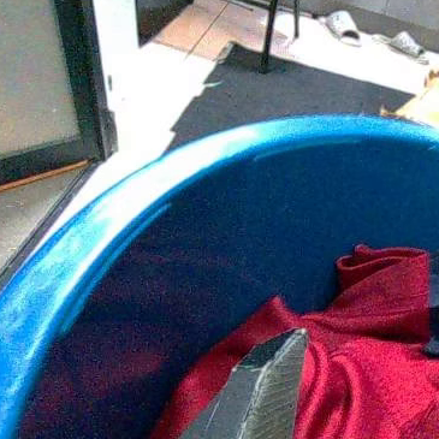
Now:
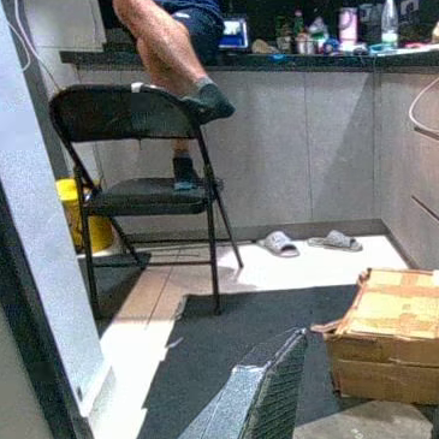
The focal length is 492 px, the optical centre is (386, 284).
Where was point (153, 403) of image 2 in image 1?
[182, 130]
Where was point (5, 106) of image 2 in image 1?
out of view
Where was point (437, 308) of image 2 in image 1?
out of view
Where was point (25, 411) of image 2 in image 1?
[52, 74]
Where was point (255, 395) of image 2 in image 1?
on the gripper
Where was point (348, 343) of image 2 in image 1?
hidden
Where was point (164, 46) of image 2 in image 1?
out of view
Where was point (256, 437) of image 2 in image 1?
on the gripper
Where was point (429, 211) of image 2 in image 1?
out of view
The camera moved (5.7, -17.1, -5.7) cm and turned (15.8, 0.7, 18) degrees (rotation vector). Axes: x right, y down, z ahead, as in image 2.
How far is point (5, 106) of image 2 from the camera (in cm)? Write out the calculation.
Match in image 1: out of view, so can't triangulate
Depth ~ 87.6 cm
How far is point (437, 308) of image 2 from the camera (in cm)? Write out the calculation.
Match in image 1: out of view, so can't triangulate
Depth ~ 124.5 cm
